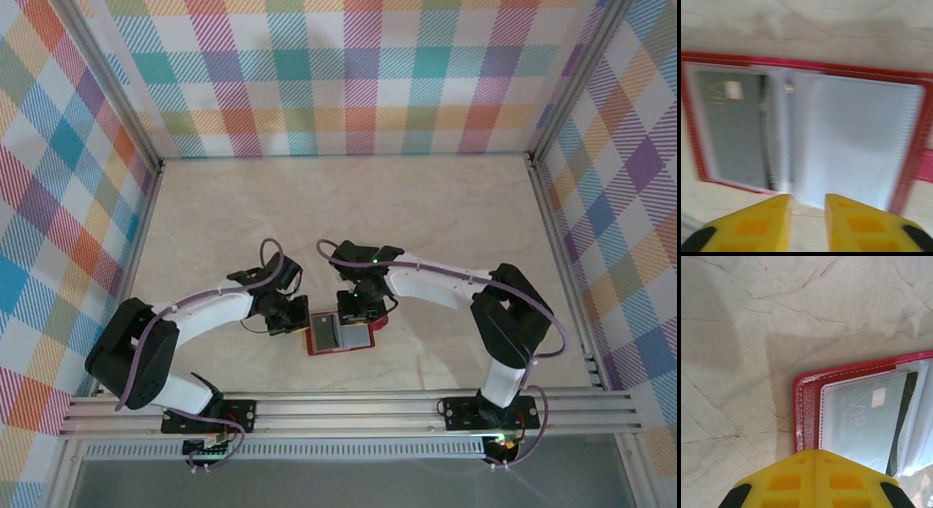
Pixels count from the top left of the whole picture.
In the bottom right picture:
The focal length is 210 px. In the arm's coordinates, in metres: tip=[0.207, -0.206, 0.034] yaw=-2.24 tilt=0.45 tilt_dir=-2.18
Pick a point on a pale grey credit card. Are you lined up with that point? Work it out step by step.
Pale grey credit card: pixel (871, 419)
Spot straight below the gripper: (801, 440)
Offset right in the image ≈ 0.042 m
Offset up in the image ≈ 0.003 m
Image right, in the arm's axes = (cos(yaw), sin(yaw)) = (cos(-2.24), sin(-2.24)) = (-0.620, -0.784)
Image up, in the arm's axes = (-sin(yaw), cos(yaw)) = (0.784, -0.620)
Move = offset right · image right + offset up · image up = 0.042 · (-0.620, -0.784) + 0.003 · (0.784, -0.620) = (-0.024, -0.035) m
Target = tip + move = (0.207, -0.206) + (-0.024, -0.035) = (0.183, -0.241) m
Length of the move = √((-0.024)² + (-0.035)²) = 0.042 m
Lined up (within 0.02 m)? 0.042 ≥ 0.02, so no
